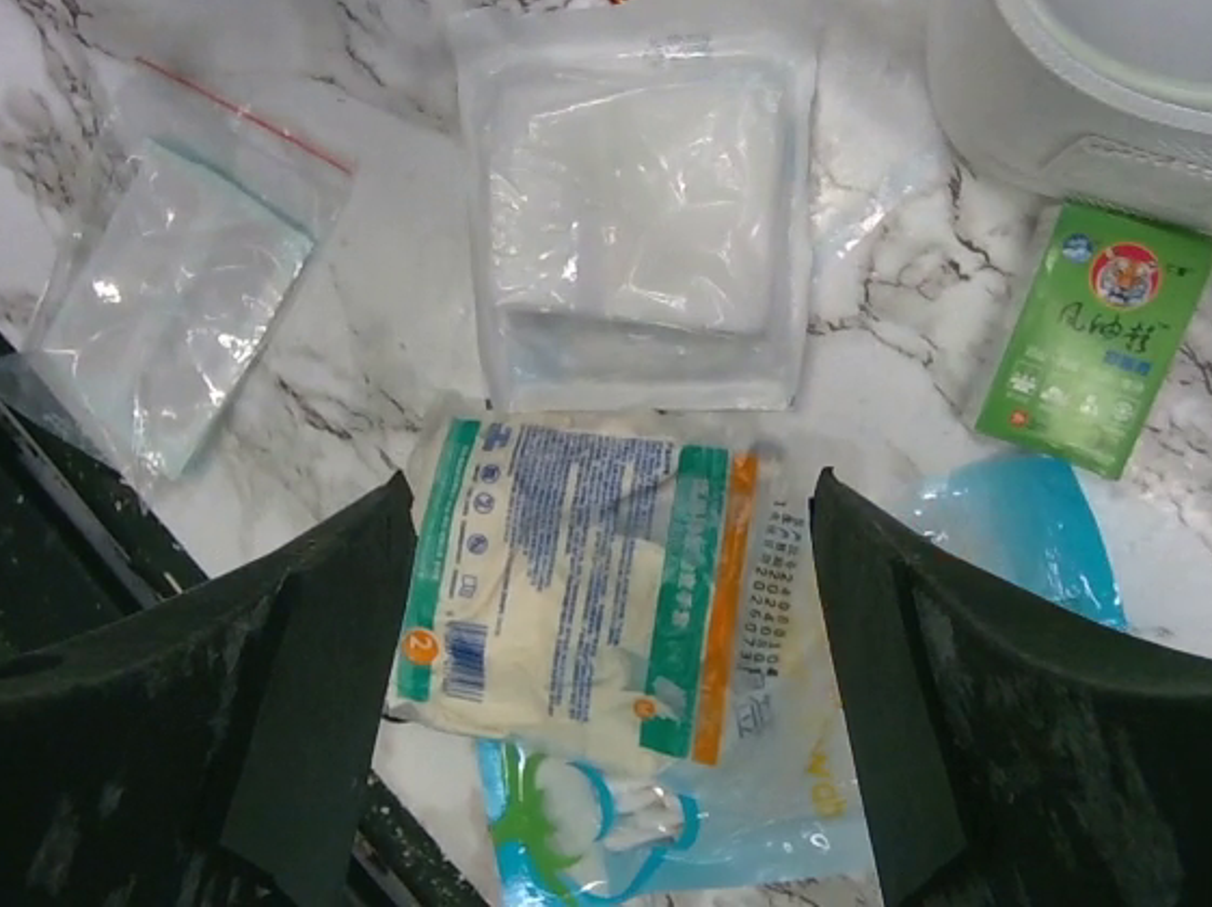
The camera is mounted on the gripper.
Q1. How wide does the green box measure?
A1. 3.5 cm.

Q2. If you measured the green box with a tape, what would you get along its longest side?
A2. 5.7 cm.

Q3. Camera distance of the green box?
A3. 19.2 cm.

